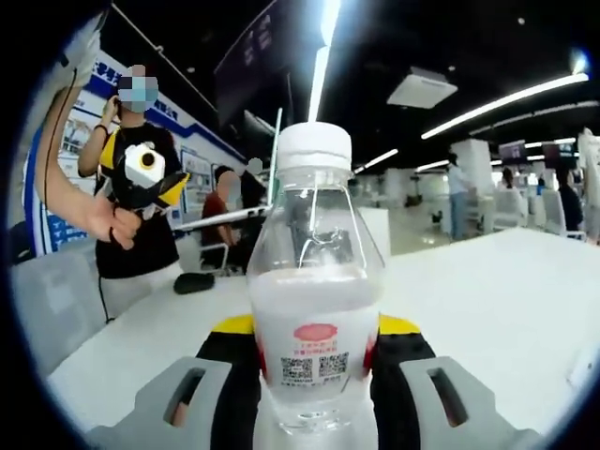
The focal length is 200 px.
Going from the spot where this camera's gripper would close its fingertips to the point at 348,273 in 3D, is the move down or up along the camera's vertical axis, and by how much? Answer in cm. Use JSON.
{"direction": "up", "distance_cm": 4.0}

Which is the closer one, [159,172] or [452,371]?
[452,371]

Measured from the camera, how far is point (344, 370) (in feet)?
0.224

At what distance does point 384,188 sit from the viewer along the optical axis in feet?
15.818

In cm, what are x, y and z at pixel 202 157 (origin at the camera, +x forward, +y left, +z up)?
(283.6, 187.1, 123.5)

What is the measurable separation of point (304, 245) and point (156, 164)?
27.5 cm

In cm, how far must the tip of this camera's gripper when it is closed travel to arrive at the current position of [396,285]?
22.5

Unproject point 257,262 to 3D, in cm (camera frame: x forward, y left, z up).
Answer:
(7.7, 2.2, -1.3)

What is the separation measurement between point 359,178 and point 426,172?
5.816ft

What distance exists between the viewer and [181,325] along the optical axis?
22.3 centimetres

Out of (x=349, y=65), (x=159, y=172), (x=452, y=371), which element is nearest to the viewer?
(x=452, y=371)

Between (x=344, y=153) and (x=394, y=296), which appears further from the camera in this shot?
(x=394, y=296)

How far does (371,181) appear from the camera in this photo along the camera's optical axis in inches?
191.53

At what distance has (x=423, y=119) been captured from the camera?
11.125 feet

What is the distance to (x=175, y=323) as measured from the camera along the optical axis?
22.5 cm

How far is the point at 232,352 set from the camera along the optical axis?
0.066 m

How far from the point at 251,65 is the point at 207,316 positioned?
0.707 meters

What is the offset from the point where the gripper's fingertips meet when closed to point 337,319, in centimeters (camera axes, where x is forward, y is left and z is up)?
(-6.1, 0.2, 2.3)

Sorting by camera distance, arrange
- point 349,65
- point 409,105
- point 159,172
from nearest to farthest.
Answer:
point 159,172, point 349,65, point 409,105

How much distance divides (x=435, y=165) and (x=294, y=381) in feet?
17.640

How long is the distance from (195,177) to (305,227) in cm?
326.4

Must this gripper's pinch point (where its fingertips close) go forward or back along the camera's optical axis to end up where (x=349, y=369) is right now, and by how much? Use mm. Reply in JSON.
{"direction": "back", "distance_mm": 59}

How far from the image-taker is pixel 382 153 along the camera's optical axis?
4734 millimetres

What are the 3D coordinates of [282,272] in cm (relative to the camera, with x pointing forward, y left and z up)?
(7.0, 1.1, -1.5)

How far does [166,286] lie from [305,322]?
48.7 centimetres

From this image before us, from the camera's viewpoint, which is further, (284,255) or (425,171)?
(425,171)

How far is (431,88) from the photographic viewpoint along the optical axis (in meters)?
1.973
